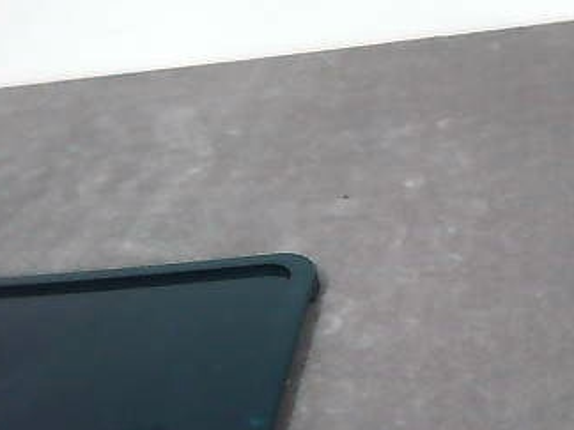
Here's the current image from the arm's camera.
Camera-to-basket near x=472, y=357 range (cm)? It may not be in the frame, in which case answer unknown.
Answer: unknown
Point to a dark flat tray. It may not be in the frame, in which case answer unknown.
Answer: x=43, y=388
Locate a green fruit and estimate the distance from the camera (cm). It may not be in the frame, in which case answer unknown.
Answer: unknown
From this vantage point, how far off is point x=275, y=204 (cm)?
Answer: 48
